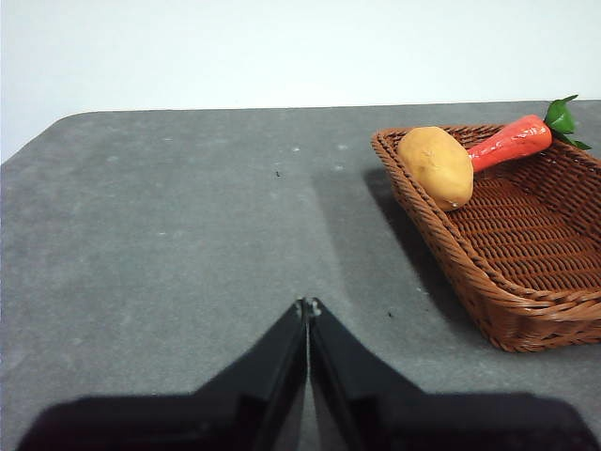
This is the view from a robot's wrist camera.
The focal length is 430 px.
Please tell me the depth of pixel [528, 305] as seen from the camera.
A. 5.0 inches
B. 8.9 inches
B.

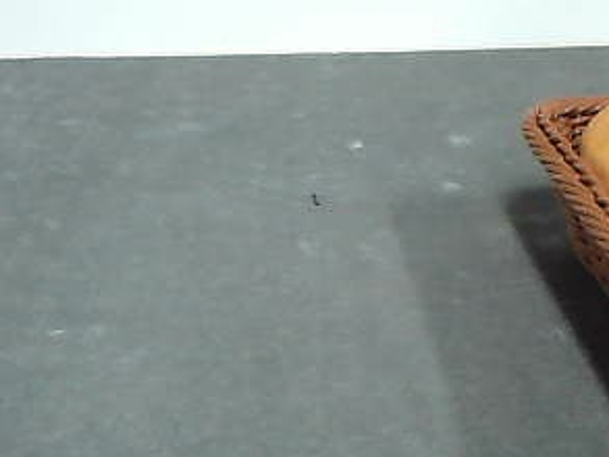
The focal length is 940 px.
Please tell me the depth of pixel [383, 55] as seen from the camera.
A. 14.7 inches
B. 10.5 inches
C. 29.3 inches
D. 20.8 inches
C.

